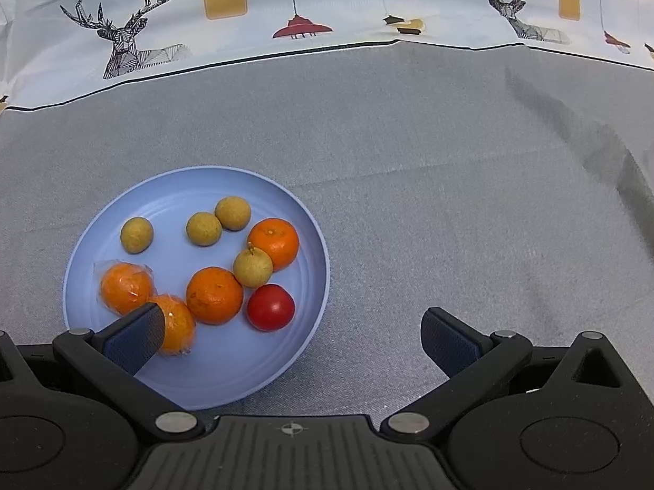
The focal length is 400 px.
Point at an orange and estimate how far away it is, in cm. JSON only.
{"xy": [213, 291], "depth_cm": 25.0}
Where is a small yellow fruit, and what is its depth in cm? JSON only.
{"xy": [231, 211], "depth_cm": 30.1}
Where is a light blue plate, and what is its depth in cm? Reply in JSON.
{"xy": [231, 360], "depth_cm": 25.0}
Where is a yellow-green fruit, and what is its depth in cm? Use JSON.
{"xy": [137, 232], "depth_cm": 29.4}
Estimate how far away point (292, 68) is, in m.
0.445
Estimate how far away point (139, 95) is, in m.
0.434
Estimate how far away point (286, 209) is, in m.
0.306
